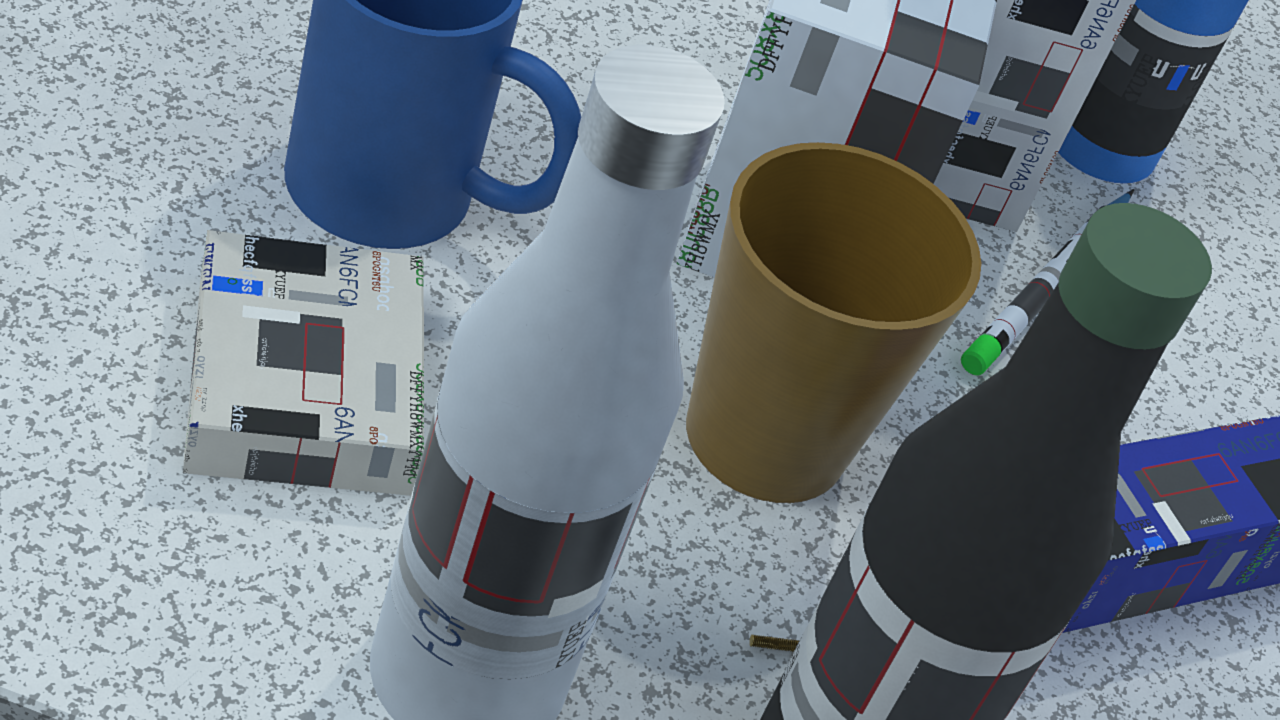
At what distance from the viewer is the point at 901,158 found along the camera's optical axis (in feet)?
2.42

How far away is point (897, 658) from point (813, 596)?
13.9 centimetres

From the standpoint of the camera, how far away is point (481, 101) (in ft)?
2.40

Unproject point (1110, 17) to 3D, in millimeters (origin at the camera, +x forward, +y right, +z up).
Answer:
(777, 167, 122)

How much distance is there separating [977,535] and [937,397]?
25.0cm

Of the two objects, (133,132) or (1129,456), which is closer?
(1129,456)

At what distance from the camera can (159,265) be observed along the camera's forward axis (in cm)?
73.3

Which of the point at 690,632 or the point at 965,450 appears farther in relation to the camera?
the point at 690,632

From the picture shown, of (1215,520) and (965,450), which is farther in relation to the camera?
(1215,520)

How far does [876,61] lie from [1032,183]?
145 millimetres

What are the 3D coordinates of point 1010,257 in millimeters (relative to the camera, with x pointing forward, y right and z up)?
(843, 143, 39)

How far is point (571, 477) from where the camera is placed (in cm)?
54.3

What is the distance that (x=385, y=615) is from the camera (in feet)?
2.05

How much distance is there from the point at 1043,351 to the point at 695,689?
0.671ft

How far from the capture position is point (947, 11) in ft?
2.40

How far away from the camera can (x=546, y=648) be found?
0.60 m

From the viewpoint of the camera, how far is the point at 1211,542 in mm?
711

